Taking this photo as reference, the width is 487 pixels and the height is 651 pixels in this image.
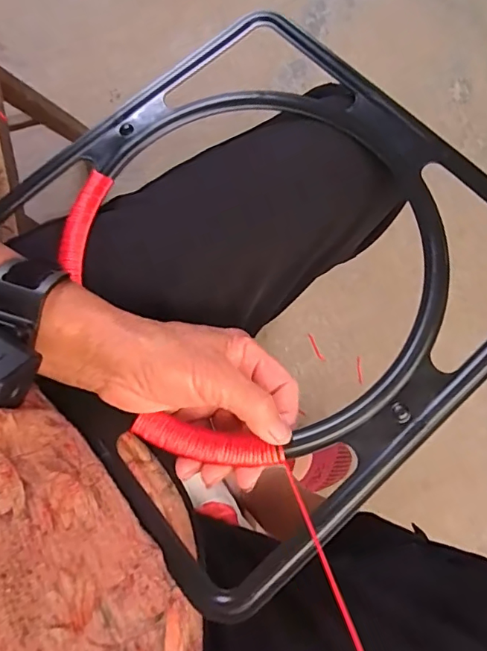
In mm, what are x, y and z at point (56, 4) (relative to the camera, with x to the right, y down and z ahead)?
(-397, -685, 994)

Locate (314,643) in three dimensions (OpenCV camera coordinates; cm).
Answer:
(5.2, 22.6, 37.7)

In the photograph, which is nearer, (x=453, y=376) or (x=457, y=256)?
(x=453, y=376)

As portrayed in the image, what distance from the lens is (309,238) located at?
1.211 feet

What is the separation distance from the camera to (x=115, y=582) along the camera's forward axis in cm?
26.7

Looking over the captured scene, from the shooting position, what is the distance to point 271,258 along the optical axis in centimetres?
36.5

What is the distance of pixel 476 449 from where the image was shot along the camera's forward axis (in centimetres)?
86.7

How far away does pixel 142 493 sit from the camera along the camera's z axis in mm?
320

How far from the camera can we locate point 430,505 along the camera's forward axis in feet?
2.696

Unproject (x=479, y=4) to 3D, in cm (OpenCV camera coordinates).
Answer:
(47.6, -64.5, 91.8)

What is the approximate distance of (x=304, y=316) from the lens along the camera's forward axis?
0.903 meters

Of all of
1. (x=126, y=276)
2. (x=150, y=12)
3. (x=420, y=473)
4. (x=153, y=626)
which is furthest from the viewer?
(x=150, y=12)

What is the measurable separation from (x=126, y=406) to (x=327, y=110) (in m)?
0.259

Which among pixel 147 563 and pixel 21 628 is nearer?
pixel 21 628

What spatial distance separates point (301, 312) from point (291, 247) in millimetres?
544

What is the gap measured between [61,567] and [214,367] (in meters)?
0.120

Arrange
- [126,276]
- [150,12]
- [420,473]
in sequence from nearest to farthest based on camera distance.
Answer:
1. [126,276]
2. [420,473]
3. [150,12]

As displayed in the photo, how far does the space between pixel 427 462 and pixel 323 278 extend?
1.196ft

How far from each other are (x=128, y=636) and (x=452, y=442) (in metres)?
0.760

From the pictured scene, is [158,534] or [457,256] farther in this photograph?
[457,256]

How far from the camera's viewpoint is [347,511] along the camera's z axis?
0.297 meters

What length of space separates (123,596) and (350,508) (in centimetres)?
13.1

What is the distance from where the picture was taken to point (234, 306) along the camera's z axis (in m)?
0.384
